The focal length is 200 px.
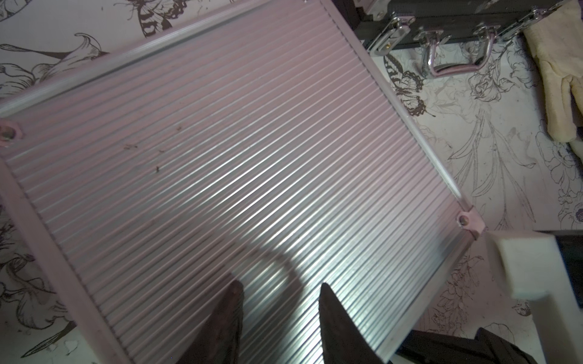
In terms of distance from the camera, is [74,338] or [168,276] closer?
[168,276]

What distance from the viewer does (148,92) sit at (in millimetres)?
109

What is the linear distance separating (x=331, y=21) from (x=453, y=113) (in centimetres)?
18.7

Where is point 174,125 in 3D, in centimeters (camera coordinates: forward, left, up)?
(10.6, 5.6, 2.6)

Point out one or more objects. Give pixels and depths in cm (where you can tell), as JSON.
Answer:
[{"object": "wide black case", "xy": [441, 13], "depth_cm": 19.4}, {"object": "cream glove", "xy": [558, 79]}]

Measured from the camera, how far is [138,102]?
106mm

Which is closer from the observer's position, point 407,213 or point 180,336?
point 180,336

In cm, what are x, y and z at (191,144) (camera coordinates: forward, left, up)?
(10.7, 4.7, 1.6)

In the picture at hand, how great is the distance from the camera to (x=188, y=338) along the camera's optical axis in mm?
92

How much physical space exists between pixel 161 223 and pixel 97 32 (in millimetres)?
169

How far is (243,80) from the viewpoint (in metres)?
0.13

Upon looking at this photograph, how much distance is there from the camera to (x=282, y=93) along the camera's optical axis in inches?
5.12

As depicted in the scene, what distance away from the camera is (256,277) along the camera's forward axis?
0.10m

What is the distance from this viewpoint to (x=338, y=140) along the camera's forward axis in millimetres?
134

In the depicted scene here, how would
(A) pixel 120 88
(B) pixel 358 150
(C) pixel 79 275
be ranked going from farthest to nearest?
(B) pixel 358 150, (A) pixel 120 88, (C) pixel 79 275

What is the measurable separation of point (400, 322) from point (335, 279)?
0.05 meters

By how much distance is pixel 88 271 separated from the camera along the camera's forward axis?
3.38 inches

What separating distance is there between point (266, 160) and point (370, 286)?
0.09m
